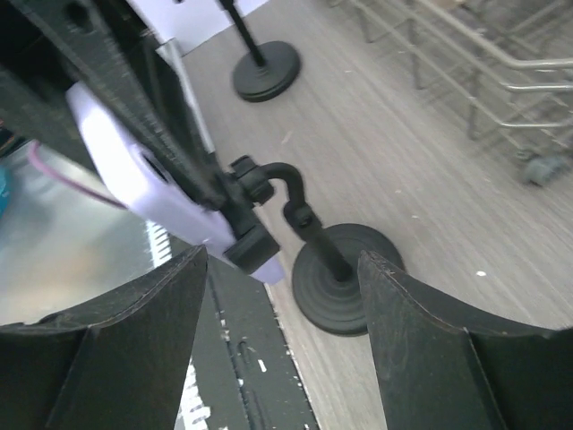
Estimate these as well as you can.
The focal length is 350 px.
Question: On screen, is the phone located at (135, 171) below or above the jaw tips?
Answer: Above.

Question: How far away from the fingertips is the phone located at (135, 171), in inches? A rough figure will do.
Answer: About 3 inches.

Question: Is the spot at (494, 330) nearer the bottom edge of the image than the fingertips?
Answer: Yes.

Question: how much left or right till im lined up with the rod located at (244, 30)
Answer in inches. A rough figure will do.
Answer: 2 inches left.

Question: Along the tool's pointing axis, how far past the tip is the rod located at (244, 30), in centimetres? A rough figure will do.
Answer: About 40 centimetres.

